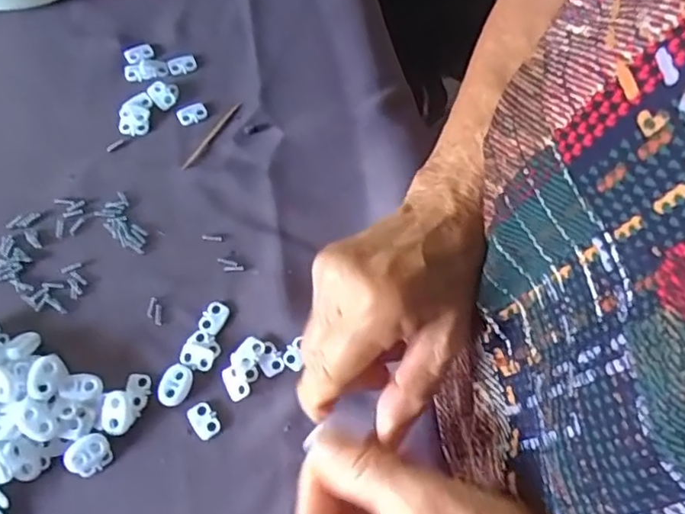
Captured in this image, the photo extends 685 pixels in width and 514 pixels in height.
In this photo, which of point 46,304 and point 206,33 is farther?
point 206,33

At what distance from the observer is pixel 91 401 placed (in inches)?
12.35

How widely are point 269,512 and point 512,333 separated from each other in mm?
154

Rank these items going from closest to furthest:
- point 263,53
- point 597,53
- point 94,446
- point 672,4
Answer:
point 672,4 < point 597,53 < point 94,446 < point 263,53

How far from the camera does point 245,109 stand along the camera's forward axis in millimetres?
399

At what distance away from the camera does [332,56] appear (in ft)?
1.405

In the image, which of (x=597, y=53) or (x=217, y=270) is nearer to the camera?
(x=597, y=53)

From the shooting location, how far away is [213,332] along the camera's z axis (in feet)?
1.115

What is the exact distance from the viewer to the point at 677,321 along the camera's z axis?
0.594 ft

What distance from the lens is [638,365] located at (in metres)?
0.195

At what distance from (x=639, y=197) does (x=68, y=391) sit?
278 mm

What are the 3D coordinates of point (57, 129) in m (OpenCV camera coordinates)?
(-0.185, -0.083, 0.386)

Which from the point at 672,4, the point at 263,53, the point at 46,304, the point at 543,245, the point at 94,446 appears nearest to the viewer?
the point at 672,4

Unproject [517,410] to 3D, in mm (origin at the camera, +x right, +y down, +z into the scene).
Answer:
(76, 67, 266)

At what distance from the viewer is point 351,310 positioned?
257mm

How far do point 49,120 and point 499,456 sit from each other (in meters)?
0.338

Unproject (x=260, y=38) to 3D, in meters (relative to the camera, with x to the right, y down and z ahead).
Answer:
(-0.057, -0.152, 0.421)

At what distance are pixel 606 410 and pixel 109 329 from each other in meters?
0.256

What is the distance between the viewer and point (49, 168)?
1.235 feet

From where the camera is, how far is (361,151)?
394 millimetres

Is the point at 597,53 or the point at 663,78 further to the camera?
the point at 597,53

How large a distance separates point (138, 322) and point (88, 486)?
9.0 centimetres

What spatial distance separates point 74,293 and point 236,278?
0.306ft
